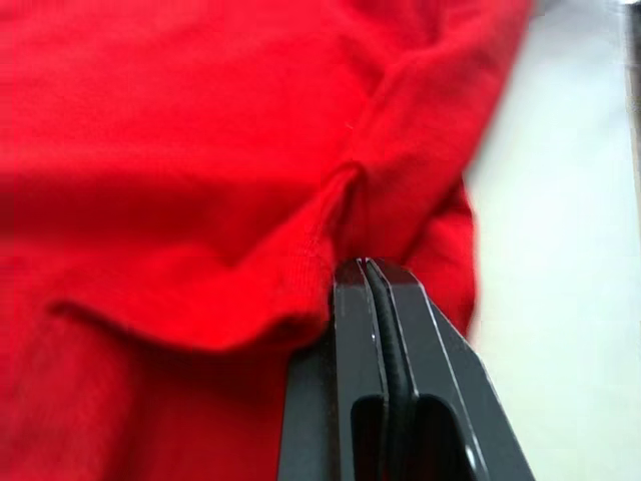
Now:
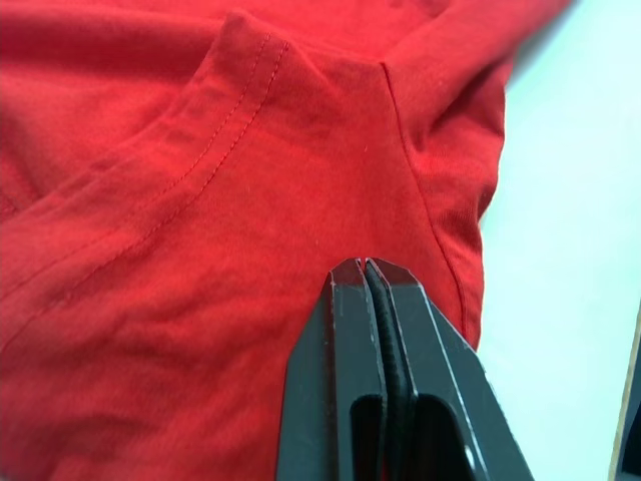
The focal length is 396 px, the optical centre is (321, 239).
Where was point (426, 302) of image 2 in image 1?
on the gripper
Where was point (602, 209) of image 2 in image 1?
[571, 268]
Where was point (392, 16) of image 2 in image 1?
[298, 92]
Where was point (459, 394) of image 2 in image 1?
on the gripper
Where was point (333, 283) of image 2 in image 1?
on the gripper
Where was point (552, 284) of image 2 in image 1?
[538, 380]
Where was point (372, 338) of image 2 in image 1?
on the gripper
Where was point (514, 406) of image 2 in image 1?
out of view
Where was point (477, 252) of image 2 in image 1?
hidden
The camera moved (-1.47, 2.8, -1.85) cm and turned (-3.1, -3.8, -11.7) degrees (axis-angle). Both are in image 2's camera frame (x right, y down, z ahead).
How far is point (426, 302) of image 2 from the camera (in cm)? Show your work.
Same point in image 1: it moves with the camera, so can't triangulate
Depth by eye ≈ 7.1 cm
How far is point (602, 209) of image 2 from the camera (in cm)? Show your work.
Same point in image 1: (571, 268)
Lens distortion: small
With the camera's turn undone = (571, 268) rotated by (3.1, 3.8, 11.7) degrees = (598, 302)
Disparity in y = 302 − 209 = 93 px
Pixels from centre = 302 − 239 = 63 px
Depth = (focal length × move down − pixels from centre × move ahead) ÷ disparity = (396 × 2.8 − 63 × (-1.85)) ÷ 93 = (1108.8 − (-116.55)) ÷ 93 = 1225.35 ÷ 93 = 13.2 cm
